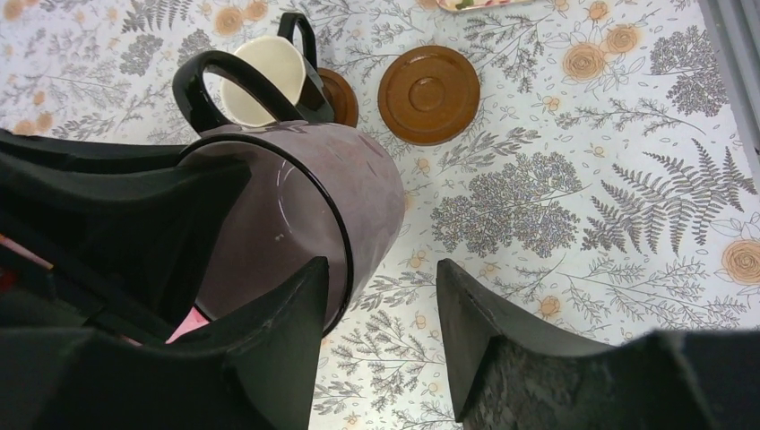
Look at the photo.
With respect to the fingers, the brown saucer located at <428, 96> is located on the right.
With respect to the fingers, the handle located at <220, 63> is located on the left.
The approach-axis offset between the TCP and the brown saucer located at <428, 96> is 28.8 centimeters.
